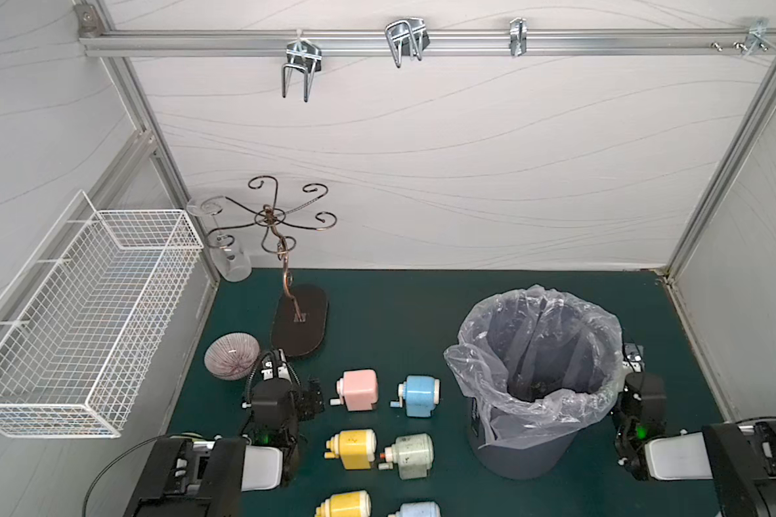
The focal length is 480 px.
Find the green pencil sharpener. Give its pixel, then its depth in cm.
(413, 455), 83.4 cm
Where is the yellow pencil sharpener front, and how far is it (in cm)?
(349, 513), 78.1 cm
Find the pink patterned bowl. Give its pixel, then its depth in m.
(229, 355), 1.051 m
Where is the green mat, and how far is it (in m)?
(433, 421), 0.994 m
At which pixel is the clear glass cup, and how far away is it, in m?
(232, 261), 1.004 m
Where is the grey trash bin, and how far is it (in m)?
(527, 459), 0.899 m
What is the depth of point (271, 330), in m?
1.10
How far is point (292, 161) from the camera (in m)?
1.03
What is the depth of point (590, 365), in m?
0.78
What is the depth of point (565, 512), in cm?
86.9
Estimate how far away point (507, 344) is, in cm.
87.0
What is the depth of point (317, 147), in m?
1.00
